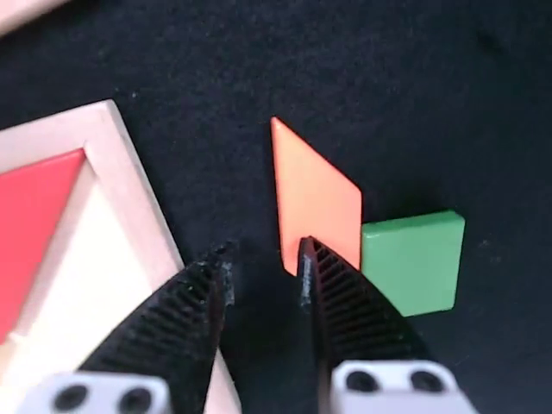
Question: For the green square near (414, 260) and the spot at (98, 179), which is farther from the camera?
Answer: The green square near (414, 260)

